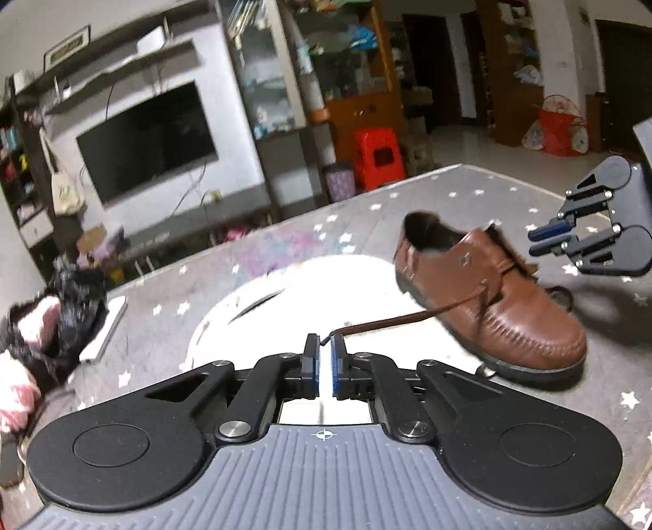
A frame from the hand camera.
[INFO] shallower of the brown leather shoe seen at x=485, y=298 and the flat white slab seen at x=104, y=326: The brown leather shoe.
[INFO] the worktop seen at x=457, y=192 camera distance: 23.5 in.
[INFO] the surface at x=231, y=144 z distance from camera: 84.7 in.
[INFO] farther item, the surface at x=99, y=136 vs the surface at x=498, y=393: The surface at x=99, y=136.
